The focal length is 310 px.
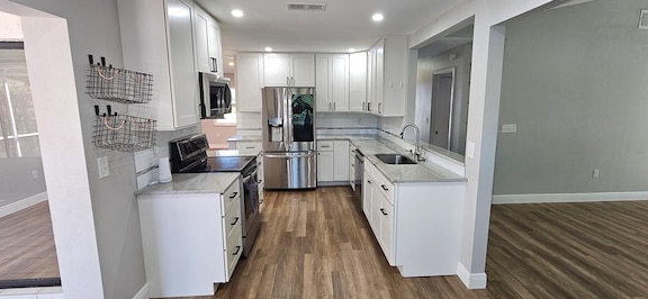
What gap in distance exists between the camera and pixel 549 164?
14.4 feet

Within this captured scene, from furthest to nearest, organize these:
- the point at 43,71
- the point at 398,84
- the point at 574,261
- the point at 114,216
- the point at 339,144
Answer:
the point at 339,144 > the point at 398,84 > the point at 574,261 > the point at 114,216 > the point at 43,71

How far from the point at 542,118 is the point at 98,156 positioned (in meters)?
5.09

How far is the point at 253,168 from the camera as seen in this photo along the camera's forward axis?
3.37 meters

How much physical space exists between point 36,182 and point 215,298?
3.04m

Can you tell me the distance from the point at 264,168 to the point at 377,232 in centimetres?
257

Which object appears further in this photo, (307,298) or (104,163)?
(307,298)

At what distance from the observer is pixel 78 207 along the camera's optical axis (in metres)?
1.81

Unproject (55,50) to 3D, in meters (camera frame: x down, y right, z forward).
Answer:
(-0.53, -1.42, 1.67)

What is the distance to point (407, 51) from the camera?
4.12m

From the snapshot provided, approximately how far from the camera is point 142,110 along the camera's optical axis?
7.50 feet

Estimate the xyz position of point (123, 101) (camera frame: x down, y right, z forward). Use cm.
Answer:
(-31, -131, 204)

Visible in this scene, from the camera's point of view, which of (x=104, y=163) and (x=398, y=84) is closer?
(x=104, y=163)

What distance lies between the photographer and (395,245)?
2624 millimetres

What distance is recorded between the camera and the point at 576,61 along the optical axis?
13.7ft

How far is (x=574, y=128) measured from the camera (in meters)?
4.32

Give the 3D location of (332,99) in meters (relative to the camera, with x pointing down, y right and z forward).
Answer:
(-0.90, 0.16, 5.52)

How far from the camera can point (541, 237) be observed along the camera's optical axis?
11.1 ft

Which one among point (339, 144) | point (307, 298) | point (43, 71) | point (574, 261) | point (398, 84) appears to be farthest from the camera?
point (339, 144)

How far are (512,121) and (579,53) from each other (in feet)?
4.22

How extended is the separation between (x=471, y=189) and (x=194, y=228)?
7.22 feet

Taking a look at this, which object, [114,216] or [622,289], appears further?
[622,289]

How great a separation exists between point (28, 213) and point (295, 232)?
297 cm
